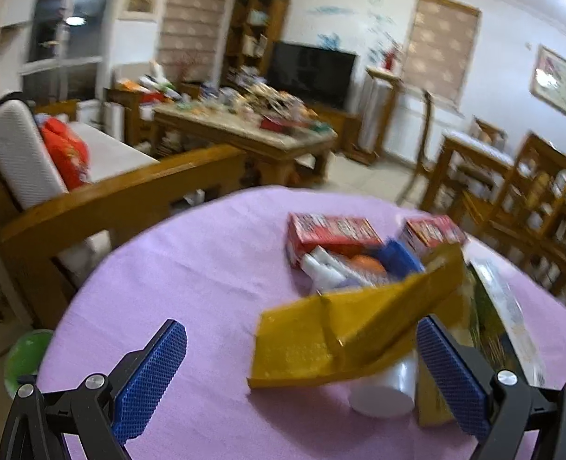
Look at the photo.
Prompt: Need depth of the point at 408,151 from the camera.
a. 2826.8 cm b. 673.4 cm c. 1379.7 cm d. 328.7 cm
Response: d. 328.7 cm

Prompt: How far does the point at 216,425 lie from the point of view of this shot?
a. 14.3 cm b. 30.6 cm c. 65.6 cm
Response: a. 14.3 cm

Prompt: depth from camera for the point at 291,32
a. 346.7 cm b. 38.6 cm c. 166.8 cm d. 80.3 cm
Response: a. 346.7 cm

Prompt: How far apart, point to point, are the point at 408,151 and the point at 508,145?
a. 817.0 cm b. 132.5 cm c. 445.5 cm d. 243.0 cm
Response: b. 132.5 cm

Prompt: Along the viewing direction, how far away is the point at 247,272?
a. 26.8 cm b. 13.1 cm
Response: a. 26.8 cm

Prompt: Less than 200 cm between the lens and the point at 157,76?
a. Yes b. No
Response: b. No

